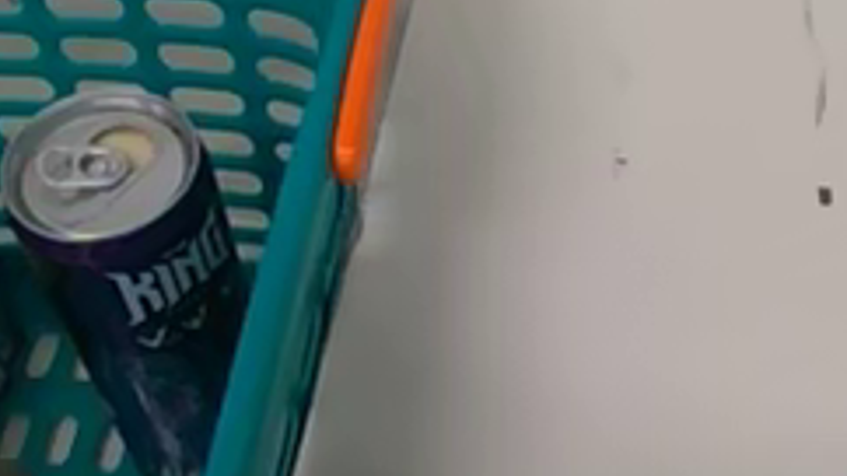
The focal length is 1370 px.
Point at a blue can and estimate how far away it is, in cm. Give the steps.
Position in the image: (110, 183)
Opposite edges: (70, 329), (231, 245)
Apparent size = √((231 - 70)² + (329 - 245)²) = 182 px
True size ≈ 5.2 cm
Depth = focal length · true size / apparent size = 1370 · 5.2 / 182 = 39.1 cm
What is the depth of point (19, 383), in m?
0.521
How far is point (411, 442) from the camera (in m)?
0.343
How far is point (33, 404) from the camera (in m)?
0.516
